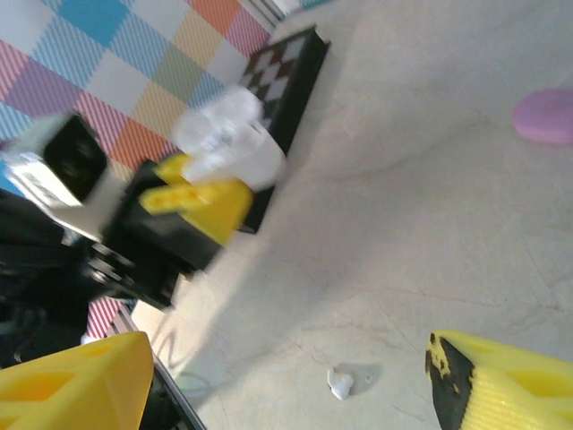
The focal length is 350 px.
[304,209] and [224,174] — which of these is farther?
[304,209]

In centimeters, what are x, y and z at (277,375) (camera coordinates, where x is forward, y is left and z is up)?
(39.3, 0.6, -17.9)

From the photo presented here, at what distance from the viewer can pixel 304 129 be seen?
1.795 feet

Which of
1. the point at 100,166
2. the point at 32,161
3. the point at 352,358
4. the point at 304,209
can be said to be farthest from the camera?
the point at 304,209

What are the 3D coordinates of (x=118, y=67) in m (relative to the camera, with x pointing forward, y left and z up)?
(0.659, 0.309, 0.281)

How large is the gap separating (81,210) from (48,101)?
1.692 feet

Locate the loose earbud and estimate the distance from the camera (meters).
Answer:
(340, 384), 0.328 meters

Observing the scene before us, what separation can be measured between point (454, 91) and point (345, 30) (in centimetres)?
27.8

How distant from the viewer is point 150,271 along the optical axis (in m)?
0.226

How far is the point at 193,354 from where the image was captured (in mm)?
509

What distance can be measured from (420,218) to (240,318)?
0.267 m

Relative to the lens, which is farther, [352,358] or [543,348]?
[352,358]

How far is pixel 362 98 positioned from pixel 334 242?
21.2 centimetres

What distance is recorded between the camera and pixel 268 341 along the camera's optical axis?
42.3 centimetres

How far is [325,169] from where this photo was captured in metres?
0.477

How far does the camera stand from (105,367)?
7.2 cm

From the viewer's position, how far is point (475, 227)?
31.0 cm

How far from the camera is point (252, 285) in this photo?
0.484 metres
